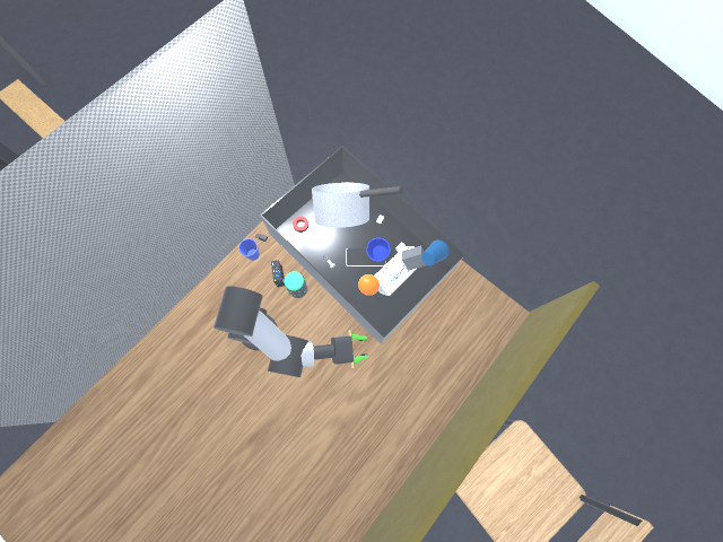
What's the camera depth reading for pixel (599, 383)? [m]
=> That's 2.32 metres.
I want to know how far the cup located at (435, 253) is from the camera. [m]
=> Depth: 1.33 metres.
The jar located at (295, 285) to the cup located at (435, 253), how far? [m]
=> 0.49 metres
quick check: pixel (273, 532) or pixel (284, 263) closer to cam?
=> Pixel (273, 532), it seems.
please estimate depth for the block located at (412, 258)
[m]
=> Looks like 1.37 metres.
